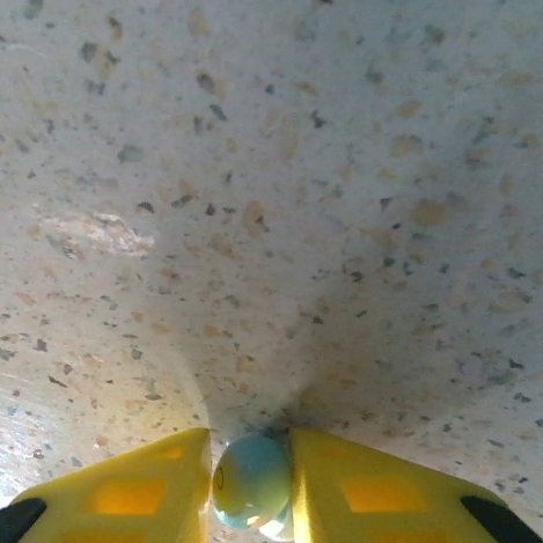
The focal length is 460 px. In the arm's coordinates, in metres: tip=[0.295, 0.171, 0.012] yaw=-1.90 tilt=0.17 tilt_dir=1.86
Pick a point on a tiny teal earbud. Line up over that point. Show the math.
Tiny teal earbud: pixel (252, 477)
Going straight down, the gripper lands at: (249, 450)
Offset right in the picture ≈ 0.002 m
Offset up in the picture ≈ 0.004 m
Picture right, in the arm's axes = (cos(yaw), sin(yaw)) = (cos(-1.90), sin(-1.90)) = (-0.323, -0.946)
Picture up, in the arm's axes = (-sin(yaw), cos(yaw)) = (0.946, -0.323)
Move = offset right * picture right + offset up * picture up = 0.002 * (-0.323, -0.946) + 0.004 * (0.946, -0.323) = (0.003, -0.003) m
Goal = tip + move = (0.295, 0.171) + (0.003, -0.003) = (0.298, 0.168) m
Length of the move = sqrt(0.003^2 + (-0.003)^2) = 0.004 m
Already lined up (within 0.02 m)? 0.004 < 0.02, so yes
